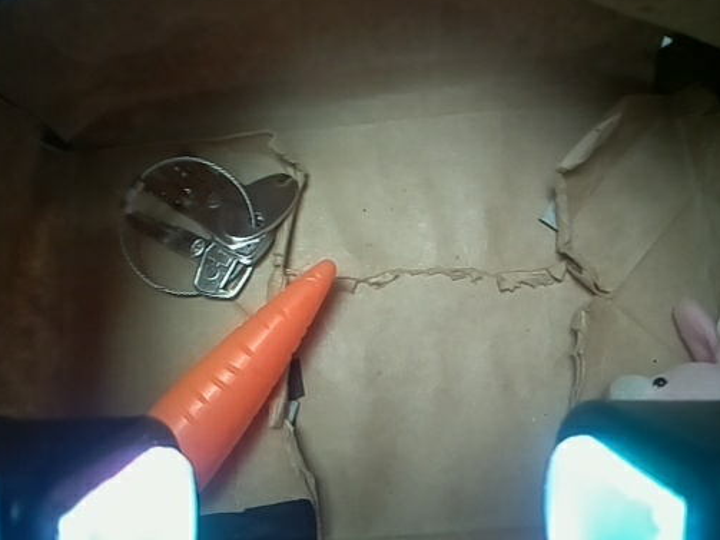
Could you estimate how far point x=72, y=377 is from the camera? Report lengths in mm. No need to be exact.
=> 173
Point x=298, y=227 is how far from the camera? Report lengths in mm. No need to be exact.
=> 182
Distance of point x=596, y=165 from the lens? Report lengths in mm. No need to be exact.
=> 177
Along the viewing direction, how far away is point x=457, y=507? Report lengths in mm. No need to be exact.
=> 160
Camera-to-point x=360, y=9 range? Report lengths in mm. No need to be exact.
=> 167
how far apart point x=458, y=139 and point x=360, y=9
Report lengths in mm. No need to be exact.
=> 60
